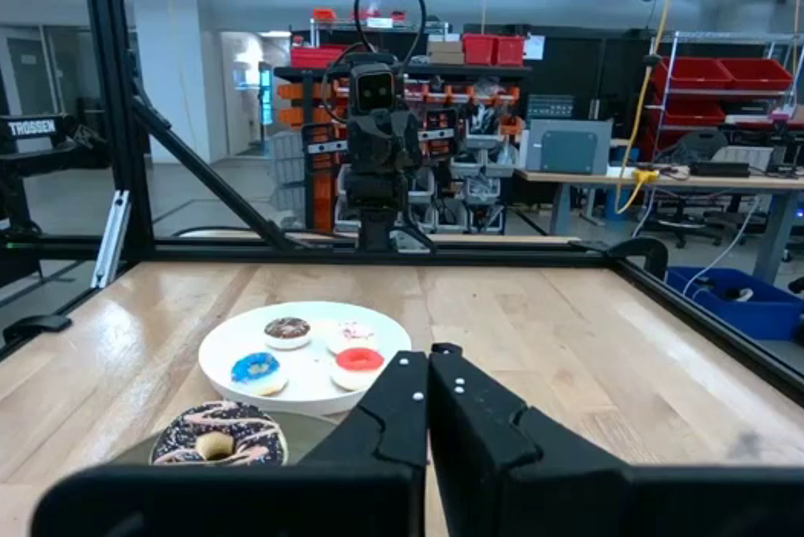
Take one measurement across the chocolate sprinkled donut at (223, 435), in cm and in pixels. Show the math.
True size ≈ 7.2 cm
Opposite edges: (164, 432), (280, 432)
Size in pixels = 280 − 164 = 116 px
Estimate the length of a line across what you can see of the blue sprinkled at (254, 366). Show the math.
True size ≈ 4.0 cm
Opposite edges: (231, 374), (276, 359)
Size in pixels = √((276 − 231)² + (374 − 359)²) = 47 px
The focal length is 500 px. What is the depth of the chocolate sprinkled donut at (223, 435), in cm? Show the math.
Depth = focal length × true size / size in pixels = 500 × 7.2 / 116 = 31.0 cm
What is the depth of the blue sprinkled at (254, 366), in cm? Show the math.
Depth = focal length × true size / size in pixels = 500 × 4.0 / 47 = 42.6 cm
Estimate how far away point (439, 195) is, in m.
2.233
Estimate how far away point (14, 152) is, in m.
0.669
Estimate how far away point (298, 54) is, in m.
2.466
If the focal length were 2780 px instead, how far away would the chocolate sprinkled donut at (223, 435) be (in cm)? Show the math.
Depth = focal length × true size / size in pixels = 2780 × 7.2 / 116 = 172.6 cm
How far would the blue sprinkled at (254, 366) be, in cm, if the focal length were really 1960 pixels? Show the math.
Depth = focal length × true size / size in pixels = 1960 × 4.0 / 47 = 166.8 cm
